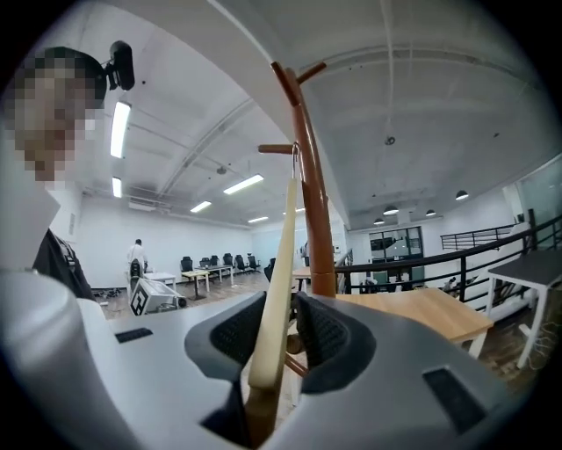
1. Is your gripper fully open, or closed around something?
Closed around a long pale object
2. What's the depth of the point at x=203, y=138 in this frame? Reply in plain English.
The point at x=203, y=138 sits about 198 centimetres away.
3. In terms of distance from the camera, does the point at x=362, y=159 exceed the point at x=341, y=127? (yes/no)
yes
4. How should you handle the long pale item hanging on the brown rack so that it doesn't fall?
Grip firmly, lift off the peg
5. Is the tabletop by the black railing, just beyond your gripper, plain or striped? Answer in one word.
Plain
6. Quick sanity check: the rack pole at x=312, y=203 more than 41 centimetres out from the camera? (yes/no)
no
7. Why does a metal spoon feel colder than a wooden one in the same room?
Metal conducts heat away from your hand faster than wood does.
